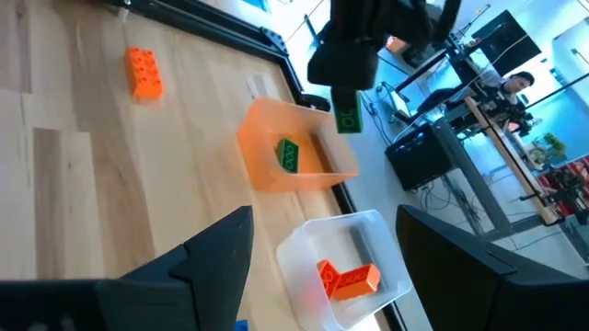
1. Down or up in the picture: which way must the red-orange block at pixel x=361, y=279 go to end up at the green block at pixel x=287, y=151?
up
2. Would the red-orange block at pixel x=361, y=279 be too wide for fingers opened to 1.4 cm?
Yes
